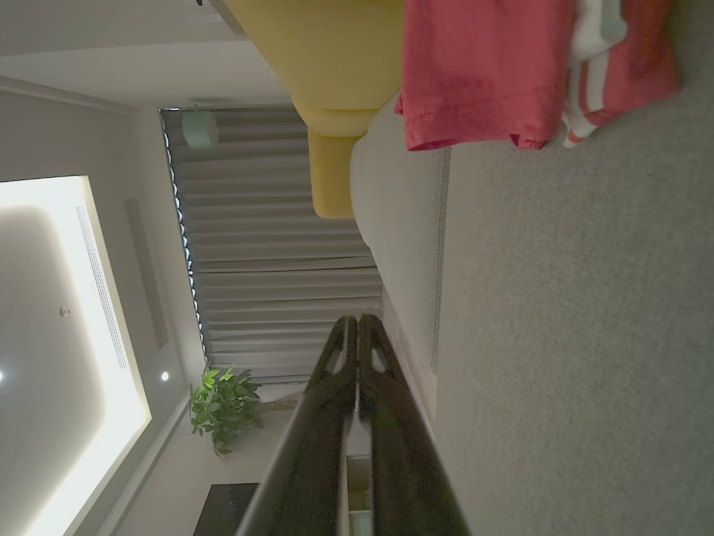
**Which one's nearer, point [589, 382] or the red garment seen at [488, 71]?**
Point [589, 382].

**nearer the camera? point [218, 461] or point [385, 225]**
Point [385, 225].

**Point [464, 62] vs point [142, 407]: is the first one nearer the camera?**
Yes.

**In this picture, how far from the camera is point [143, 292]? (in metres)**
Approximately 3.41m.

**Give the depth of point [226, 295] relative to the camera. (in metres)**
Approximately 3.83m.

